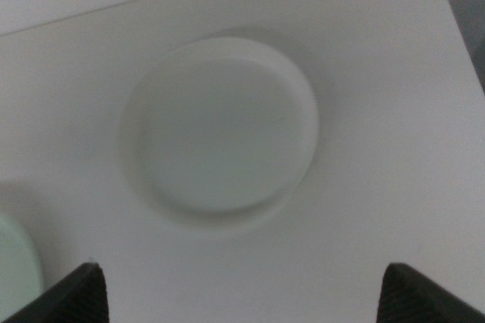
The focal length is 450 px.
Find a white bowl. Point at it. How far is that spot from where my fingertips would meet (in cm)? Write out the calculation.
Where the fingertips would meet: at (239, 301), depth ≈ 11.9 cm
White bowl: at (220, 126), depth ≈ 41.6 cm
Ahead = object depth - fingertip depth = 41.6 - 11.9 = 29.7 cm
Right of the fingertips ≈ 0.1 cm
Down from the fingertips ≈ -8.2 cm
Total distance = sqrt(ahead^2 + right^2 + down^2) = sqrt(29.7^2 + 0.1^2 + (-8.2)^2) = 30.8 cm
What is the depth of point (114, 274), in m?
0.390
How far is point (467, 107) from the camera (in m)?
0.377
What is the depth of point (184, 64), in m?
0.443
